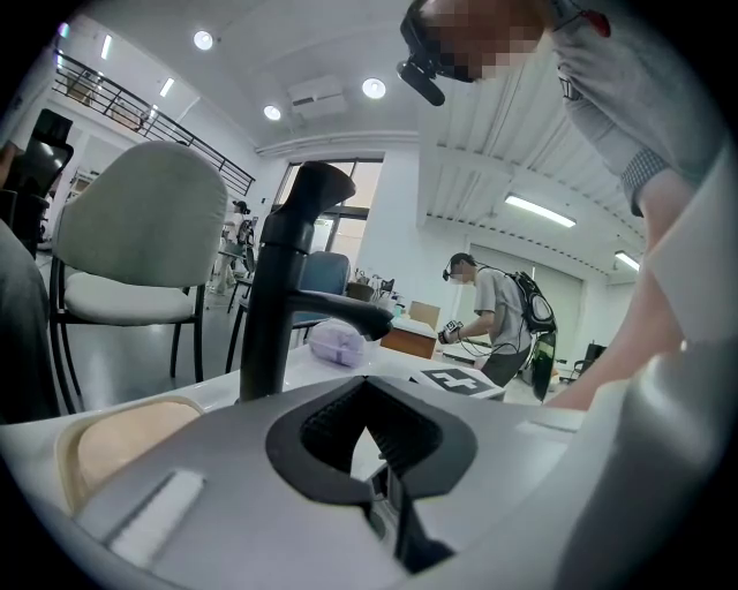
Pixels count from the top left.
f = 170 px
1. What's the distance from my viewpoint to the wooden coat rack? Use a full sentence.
I'd need a view that shows the wooden coat rack, and this one doesn't.
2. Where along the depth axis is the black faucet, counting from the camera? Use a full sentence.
The black faucet appears at a camera distance of 0.13 m.
